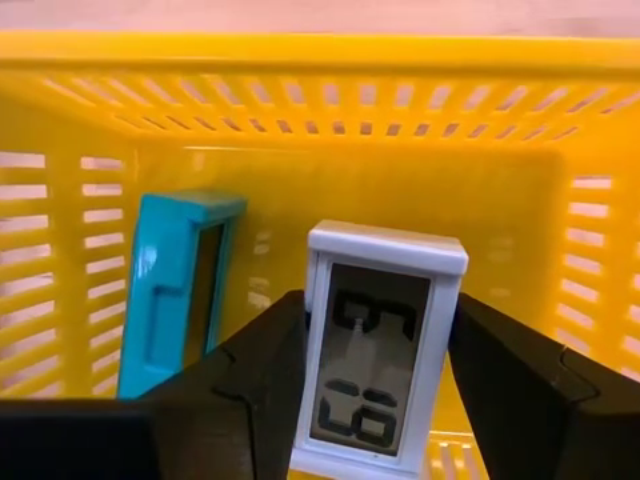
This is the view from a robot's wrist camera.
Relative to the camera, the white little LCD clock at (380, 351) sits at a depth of 0.097 meters.
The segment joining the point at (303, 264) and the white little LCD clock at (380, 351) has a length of 0.042 meters.
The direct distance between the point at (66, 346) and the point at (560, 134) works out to 0.136 meters.
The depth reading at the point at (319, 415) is 0.101 meters.
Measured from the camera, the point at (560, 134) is 0.105 meters away.
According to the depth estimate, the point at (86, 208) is 0.116 meters from the camera.
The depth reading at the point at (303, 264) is 0.130 meters.
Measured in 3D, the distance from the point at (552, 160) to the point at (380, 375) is 0.076 meters.
